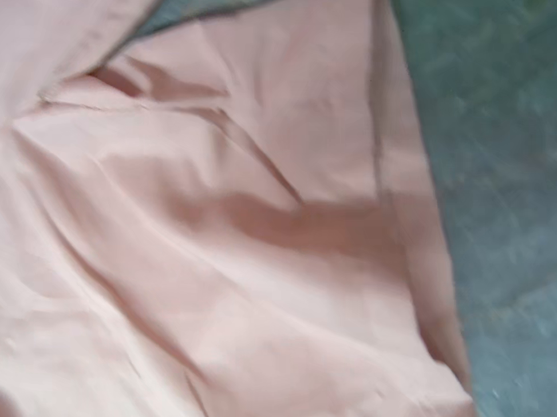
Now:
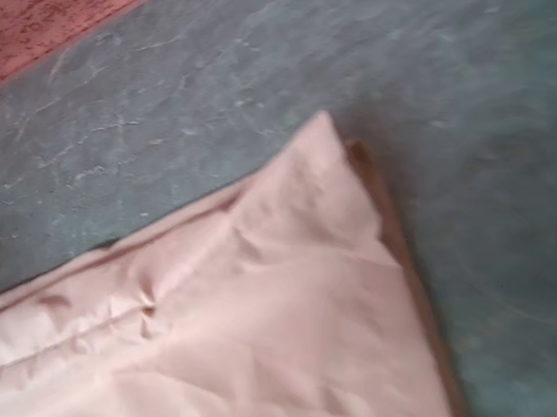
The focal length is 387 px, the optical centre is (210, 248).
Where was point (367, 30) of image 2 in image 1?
out of view
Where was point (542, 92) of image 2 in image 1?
out of view
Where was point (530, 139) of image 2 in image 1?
out of view
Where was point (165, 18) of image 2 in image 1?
out of view
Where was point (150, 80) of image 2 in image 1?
out of view
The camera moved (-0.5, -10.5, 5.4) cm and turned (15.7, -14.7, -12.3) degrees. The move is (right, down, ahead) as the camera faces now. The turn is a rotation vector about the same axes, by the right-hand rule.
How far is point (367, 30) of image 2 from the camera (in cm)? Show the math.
In image 1: out of view, so can't triangulate
Depth by eye ≈ 23.7 cm
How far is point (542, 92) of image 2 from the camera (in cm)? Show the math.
In image 1: out of view, so can't triangulate
Depth by eye ≈ 17.9 cm
